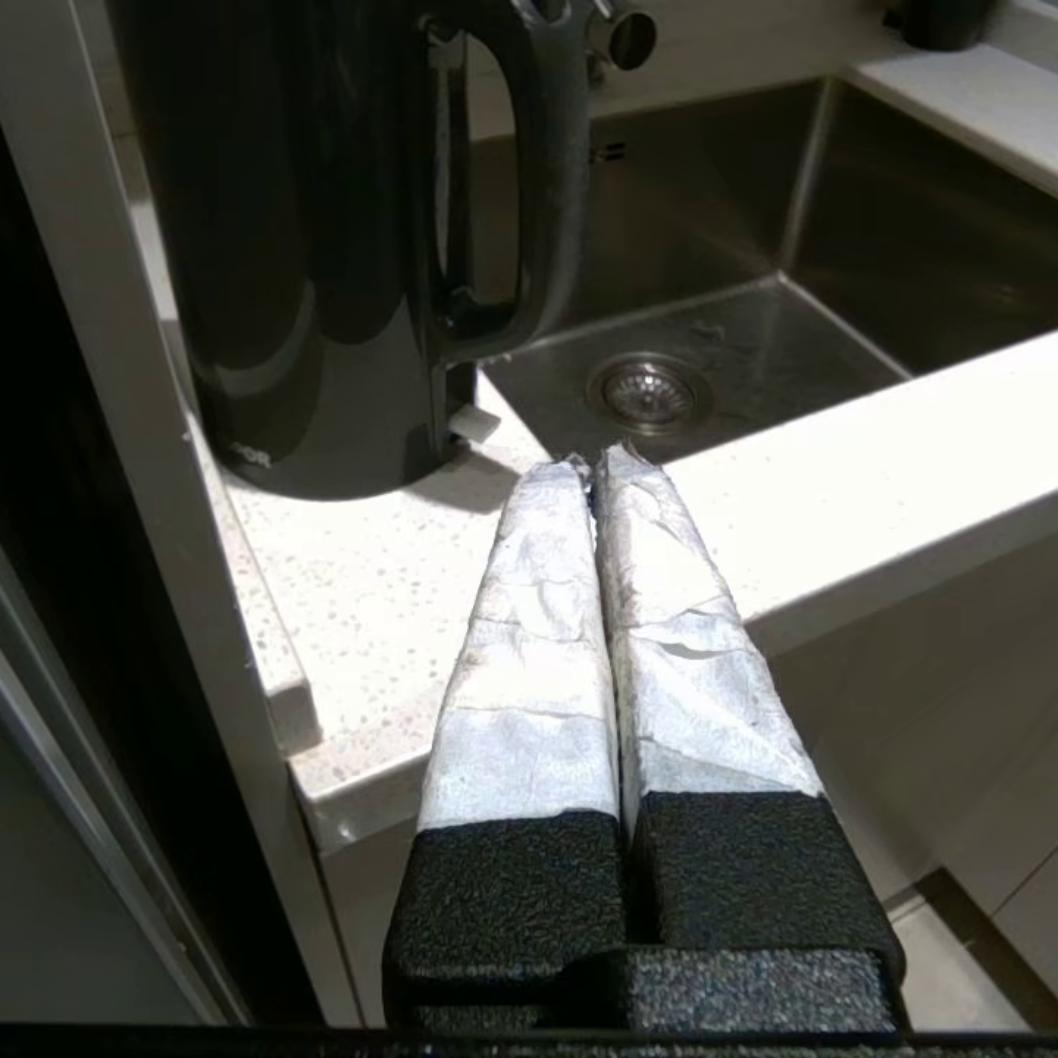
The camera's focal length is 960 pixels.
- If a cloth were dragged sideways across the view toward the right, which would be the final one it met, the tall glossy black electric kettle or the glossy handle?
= the glossy handle
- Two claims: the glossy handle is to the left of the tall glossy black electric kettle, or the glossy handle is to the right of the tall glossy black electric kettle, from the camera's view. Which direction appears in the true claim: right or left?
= right
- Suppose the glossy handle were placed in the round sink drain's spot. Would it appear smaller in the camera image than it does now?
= yes
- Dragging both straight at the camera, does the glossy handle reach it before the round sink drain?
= yes
